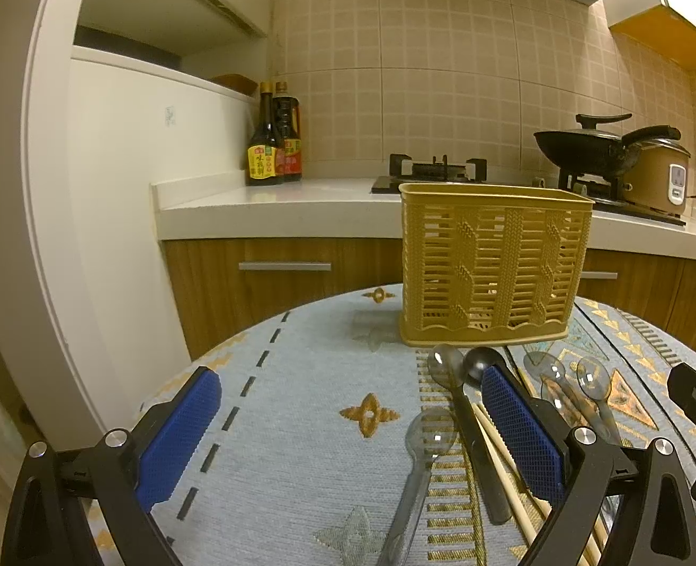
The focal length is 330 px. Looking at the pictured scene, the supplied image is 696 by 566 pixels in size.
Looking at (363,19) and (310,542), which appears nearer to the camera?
(310,542)

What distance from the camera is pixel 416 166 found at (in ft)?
2.241

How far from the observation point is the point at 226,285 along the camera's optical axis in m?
0.495

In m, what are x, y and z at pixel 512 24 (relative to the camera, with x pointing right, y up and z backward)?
(0.529, 0.835, -0.703)

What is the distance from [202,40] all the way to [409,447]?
44.45 inches

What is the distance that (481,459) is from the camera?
0.176 metres

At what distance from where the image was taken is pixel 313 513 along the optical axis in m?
0.150

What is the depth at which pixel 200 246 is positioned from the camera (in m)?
0.471

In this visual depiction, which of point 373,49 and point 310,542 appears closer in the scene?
point 310,542

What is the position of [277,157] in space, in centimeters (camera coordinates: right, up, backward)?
(-16.9, 30.1, -73.3)

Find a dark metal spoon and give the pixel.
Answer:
[477,367]

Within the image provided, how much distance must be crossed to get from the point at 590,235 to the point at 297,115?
30.42 inches

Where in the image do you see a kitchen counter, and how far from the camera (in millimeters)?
(268, 203), 428 millimeters

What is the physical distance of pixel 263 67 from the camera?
0.835m

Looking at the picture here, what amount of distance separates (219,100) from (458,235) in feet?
2.083

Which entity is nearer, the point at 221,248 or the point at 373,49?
the point at 221,248

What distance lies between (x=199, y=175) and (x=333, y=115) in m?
0.506

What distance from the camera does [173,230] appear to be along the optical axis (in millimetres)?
460

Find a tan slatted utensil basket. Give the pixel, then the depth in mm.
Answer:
(494, 266), 262 mm

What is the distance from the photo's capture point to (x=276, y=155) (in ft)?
2.380
